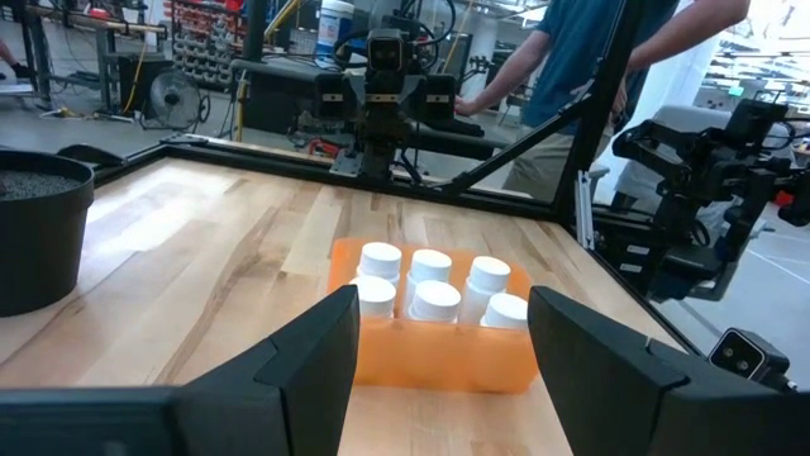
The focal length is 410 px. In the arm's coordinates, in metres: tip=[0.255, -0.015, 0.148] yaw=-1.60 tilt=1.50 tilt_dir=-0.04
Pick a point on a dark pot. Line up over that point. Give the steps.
Dark pot: at (43, 219)
Going straight down, the gripper lands: below the image
Offset right in the image ≈ -0.261 m
Offset up in the image ≈ 0.179 m
Image right, in the arm's axes = (cos(yaw), sin(yaw)) = (cos(-1.60), sin(-1.60)) = (-0.029, -1.000)
Image up, in the arm's axes = (-sin(yaw), cos(yaw)) = (1.000, -0.029)
Move = offset right × image right + offset up × image up = -0.261 × (-0.029, -1.000) + 0.179 × (1.000, -0.029) = (0.187, 0.256) m
Target = tip + move = (0.255, -0.015) + (0.187, 0.256) = (0.442, 0.241) m
Length of the move = √(0.187² + 0.256²) = 0.317 m
Lined up to begin with (within 0.02 m)? 0.317 ≥ 0.02, so no
